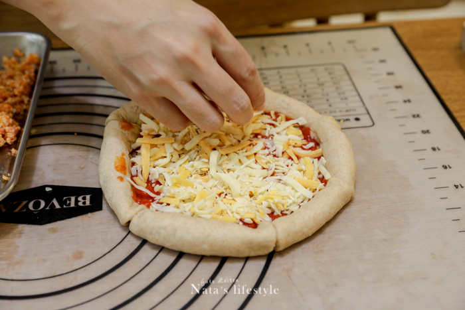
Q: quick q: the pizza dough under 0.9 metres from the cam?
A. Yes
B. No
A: A.
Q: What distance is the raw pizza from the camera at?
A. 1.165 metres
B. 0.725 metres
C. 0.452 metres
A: C.
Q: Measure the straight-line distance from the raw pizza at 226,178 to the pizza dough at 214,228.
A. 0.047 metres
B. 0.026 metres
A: A.
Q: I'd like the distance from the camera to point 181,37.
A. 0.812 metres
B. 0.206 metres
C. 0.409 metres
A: C.
